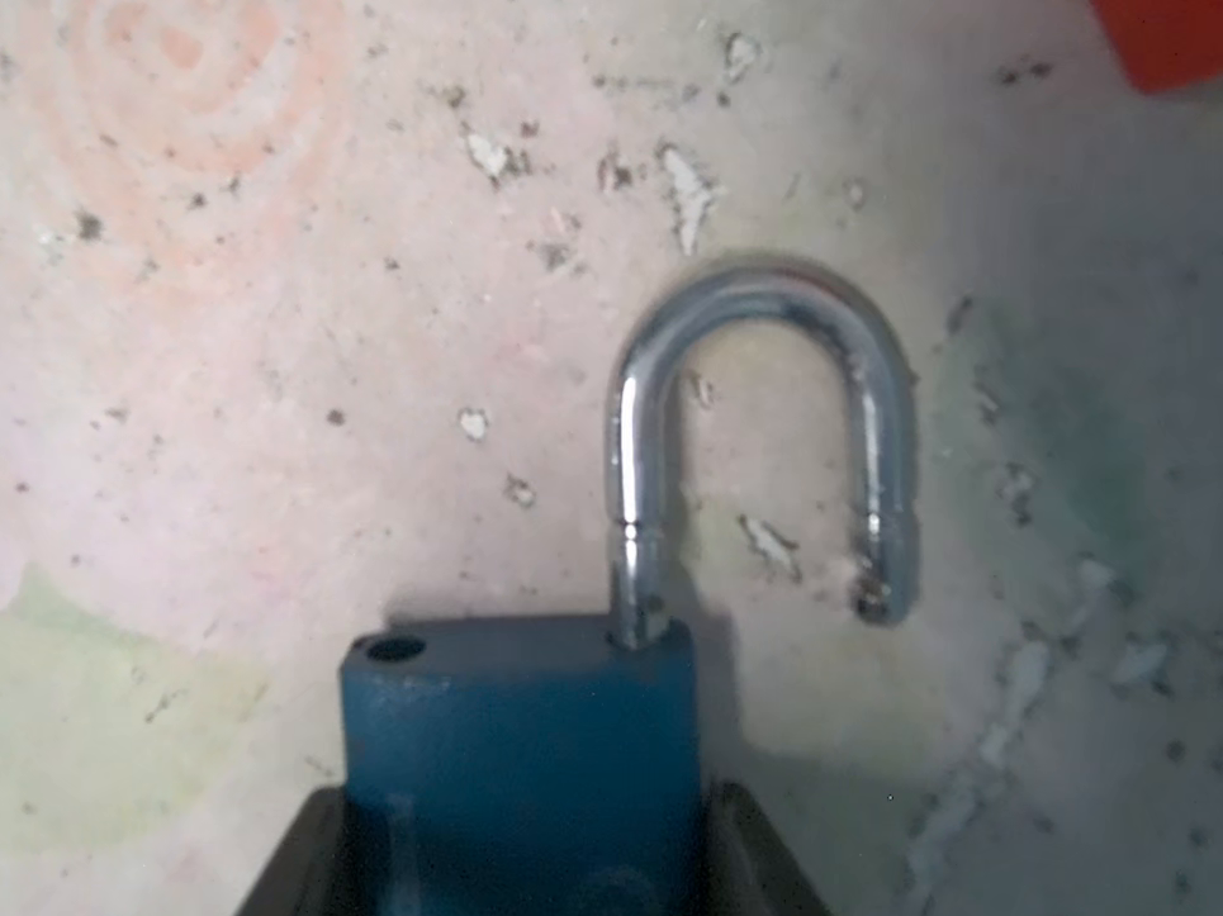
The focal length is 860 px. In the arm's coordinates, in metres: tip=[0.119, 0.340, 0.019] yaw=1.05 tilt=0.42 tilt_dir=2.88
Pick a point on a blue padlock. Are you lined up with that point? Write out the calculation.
Blue padlock: at (525, 810)
Going straight down, the gripper lands at: (508, 833)
Error right in the image ≈ 0.003 m
Error up in the image ≈ 0.006 m
Image right, in the arm's axes = (cos(yaw), sin(yaw)) = (cos(1.05), sin(1.05)) = (0.498, 0.867)
Image up, in the arm's axes = (-sin(yaw), cos(yaw)) = (-0.867, 0.498)
Move = error right · image right + error up · image up = 0.003 · (0.498, 0.867) + 0.006 · (-0.867, 0.498) = (-0.004, 0.006) m
Target = tip + move = (0.119, 0.340) + (-0.004, 0.006) = (0.115, 0.346) m
Length of the move = √((-0.004)² + 0.006²) = 0.007 m
Lined up (within 0.02 m)? 0.007 < 0.02, so yes
